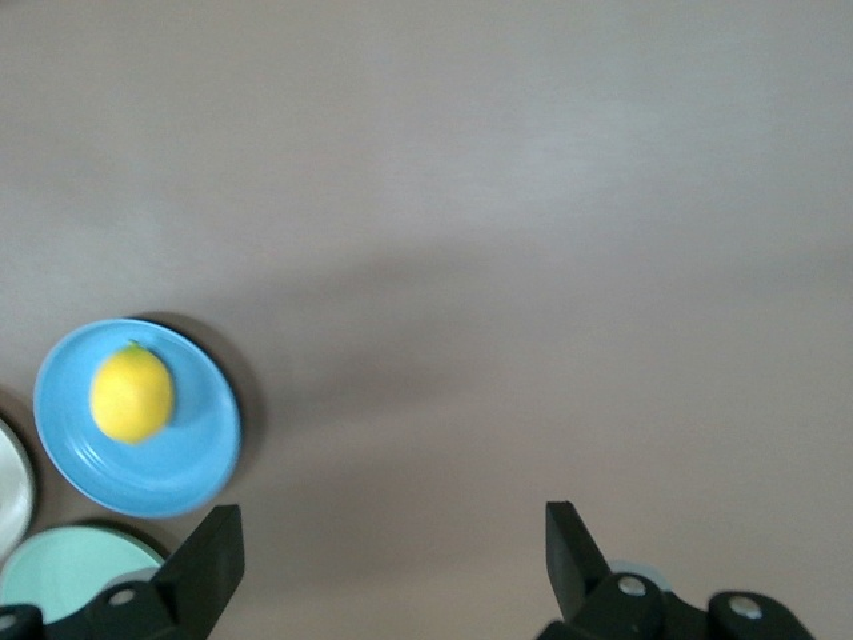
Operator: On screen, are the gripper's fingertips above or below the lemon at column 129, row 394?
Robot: Below.
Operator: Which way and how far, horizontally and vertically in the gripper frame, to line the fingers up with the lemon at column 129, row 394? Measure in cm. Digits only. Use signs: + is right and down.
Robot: -24.1, 3.3
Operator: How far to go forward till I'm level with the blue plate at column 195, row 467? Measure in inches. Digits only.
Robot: 13.0
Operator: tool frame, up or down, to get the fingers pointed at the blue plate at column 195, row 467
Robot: down
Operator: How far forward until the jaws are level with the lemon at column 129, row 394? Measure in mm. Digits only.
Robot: 272
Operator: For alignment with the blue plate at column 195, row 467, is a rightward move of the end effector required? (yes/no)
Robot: No.
